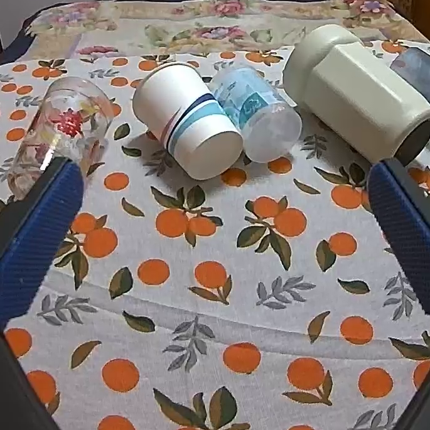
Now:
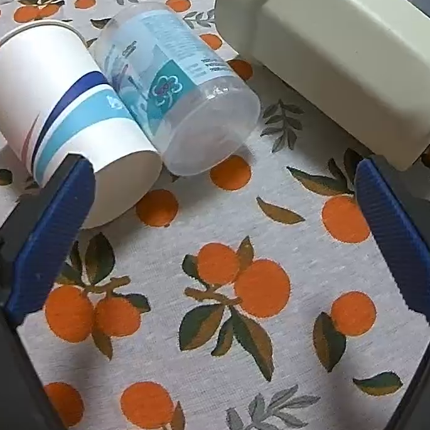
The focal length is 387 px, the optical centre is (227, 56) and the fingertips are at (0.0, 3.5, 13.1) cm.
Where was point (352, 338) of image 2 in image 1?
[340, 257]
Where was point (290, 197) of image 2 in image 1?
[313, 181]
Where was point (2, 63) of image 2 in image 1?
[155, 81]
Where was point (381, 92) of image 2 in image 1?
[370, 115]
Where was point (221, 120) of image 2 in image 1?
[279, 128]
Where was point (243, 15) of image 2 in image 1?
[300, 75]
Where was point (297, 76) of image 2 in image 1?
[327, 112]
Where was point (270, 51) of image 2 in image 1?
[314, 97]
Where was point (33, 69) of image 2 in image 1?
[173, 87]
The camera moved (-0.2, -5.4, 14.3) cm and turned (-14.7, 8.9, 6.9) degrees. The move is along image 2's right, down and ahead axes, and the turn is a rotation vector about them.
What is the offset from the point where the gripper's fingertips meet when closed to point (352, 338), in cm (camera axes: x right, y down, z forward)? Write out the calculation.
Same point in image 1: (340, 257)
Lens distortion: too large to triangulate
Estimated depth ≈ 12.5 cm
Right of the camera ≈ 5.3 cm
Down from the camera ≈ 12.0 cm
From the fingertips = (right, down, depth) − fingertips = (5.3, 12.0, 12.5) − (0.0, 3.5, 13.1) = (5.3, 8.5, -0.6) cm
Between the fingers? no
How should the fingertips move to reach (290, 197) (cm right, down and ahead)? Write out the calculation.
Same point in image 1: (313, 181)
Lens distortion: significant, but it mostly cancels in the depth
Corrected for the turn = (313, 181) rotated by (14.7, -8.9, -6.9) degrees = (257, 69)
Shift in y = 69 − 197 = -128 px
Pixels from centre = 69 − 56 = 13 px
Depth = (focal length × move down − pixels from centre × move ahead) ÷ shift = (387 × (-5.4) − 13 × 14.3) ÷ (-128) = (-2089.8 − 185.9) ÷ (-128) = -2275.7 ÷ (-128) = 17.8 cm
Right of the camera ≈ 3.1 cm
Down from the camera ≈ 6.9 cm
From the fingertips = (right, down, depth) − fingertips = (3.1, 6.9, 17.8) − (0.0, 3.5, 13.1) = (3.1, 3.4, 4.7) cm
Between the fingers? no
